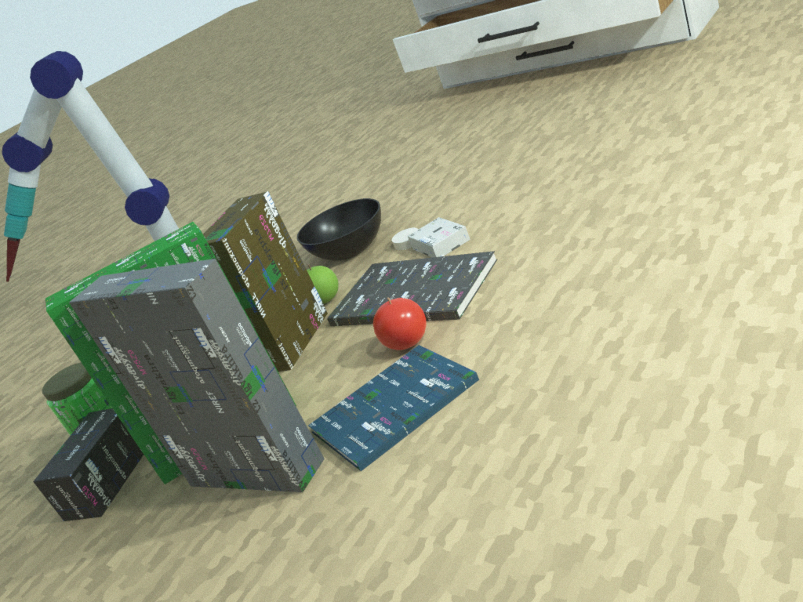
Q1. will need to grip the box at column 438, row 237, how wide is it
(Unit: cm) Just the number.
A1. 8

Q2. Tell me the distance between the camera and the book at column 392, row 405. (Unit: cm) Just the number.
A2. 100

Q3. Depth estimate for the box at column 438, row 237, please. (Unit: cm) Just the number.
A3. 133

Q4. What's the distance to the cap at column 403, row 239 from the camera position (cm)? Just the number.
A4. 141

